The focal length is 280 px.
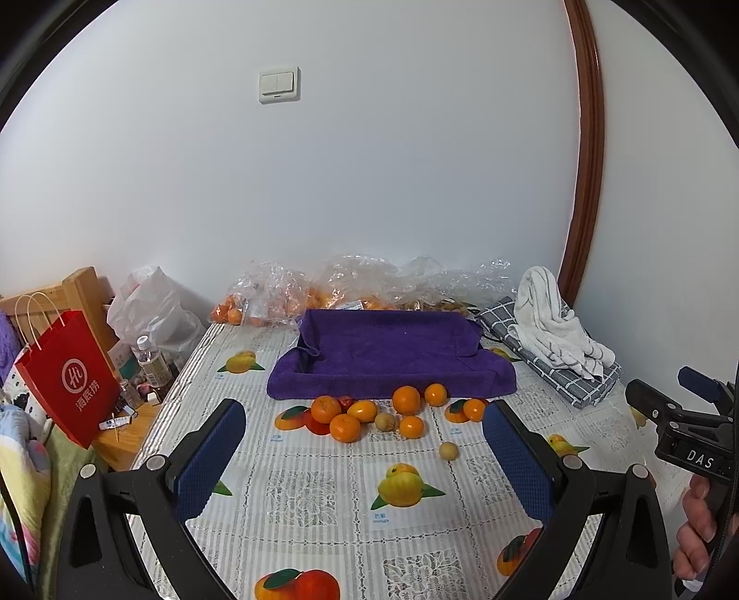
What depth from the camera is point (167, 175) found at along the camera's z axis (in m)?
0.508

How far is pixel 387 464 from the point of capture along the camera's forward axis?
320 mm

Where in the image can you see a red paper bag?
(69, 369)

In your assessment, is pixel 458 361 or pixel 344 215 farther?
pixel 344 215

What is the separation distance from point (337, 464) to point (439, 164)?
24.20 inches

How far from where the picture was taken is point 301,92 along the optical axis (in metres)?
0.454

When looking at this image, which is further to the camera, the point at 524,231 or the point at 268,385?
the point at 524,231

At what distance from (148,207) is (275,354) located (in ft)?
1.767

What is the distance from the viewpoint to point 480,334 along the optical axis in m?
0.588

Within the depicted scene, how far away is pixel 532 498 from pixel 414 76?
70.2cm

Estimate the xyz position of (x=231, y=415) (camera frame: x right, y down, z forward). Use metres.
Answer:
(-0.050, 0.036, 0.094)

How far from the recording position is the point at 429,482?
29.5 cm

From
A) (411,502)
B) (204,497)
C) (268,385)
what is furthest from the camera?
(268,385)

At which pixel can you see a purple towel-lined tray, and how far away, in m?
(388, 351), 0.520 m

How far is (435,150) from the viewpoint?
1.780ft

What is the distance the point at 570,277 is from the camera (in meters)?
0.681

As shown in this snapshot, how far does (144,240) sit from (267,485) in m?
0.705

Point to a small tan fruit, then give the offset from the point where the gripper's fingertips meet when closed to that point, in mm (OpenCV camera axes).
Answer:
[448, 451], offset (104, 129, 187)

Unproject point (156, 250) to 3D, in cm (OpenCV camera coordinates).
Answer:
(-56.5, -18.7, 60.1)

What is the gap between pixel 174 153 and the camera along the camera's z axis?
48.3 cm
